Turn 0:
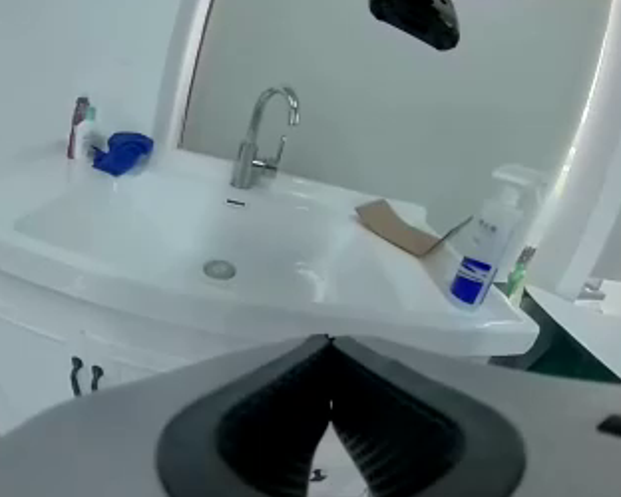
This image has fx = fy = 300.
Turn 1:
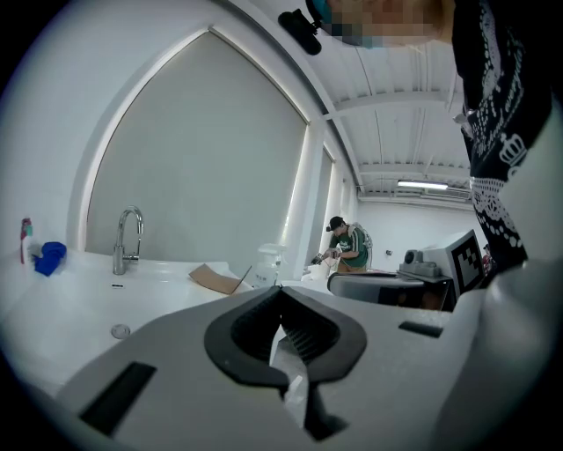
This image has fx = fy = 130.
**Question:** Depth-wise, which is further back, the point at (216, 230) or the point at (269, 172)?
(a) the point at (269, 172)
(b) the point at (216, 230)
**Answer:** a

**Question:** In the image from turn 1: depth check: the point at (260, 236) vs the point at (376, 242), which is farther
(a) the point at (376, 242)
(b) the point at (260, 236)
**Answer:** a

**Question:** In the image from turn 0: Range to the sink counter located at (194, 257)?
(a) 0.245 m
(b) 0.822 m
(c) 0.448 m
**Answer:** c

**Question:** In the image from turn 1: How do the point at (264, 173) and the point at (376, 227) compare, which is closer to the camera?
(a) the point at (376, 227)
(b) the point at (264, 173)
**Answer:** b

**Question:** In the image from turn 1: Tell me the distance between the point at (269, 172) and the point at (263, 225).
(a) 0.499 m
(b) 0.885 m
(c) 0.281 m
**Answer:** a

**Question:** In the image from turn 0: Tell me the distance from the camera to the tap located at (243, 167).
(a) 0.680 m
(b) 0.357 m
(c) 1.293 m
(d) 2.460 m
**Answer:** a

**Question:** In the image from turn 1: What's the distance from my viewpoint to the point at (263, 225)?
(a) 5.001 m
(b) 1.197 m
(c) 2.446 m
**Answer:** b

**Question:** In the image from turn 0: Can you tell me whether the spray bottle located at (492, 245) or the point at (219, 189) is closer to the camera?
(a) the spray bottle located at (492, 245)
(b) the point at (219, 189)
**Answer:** a

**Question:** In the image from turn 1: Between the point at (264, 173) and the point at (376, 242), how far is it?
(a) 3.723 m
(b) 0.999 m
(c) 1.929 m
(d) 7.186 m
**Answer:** a

